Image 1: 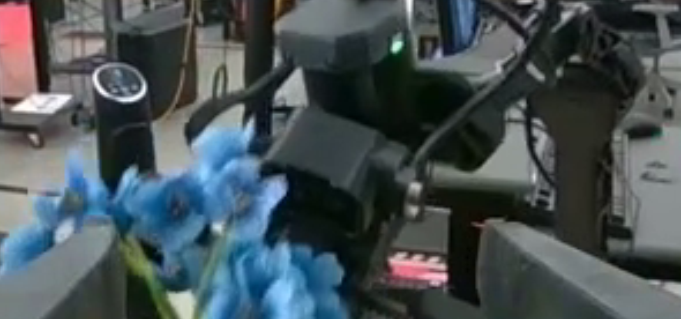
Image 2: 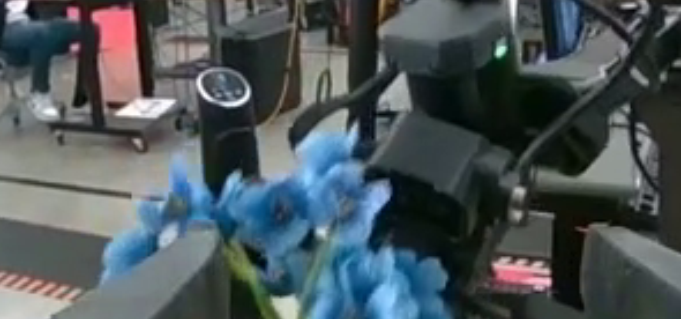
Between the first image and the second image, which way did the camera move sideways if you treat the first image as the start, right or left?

left

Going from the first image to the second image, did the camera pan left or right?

left

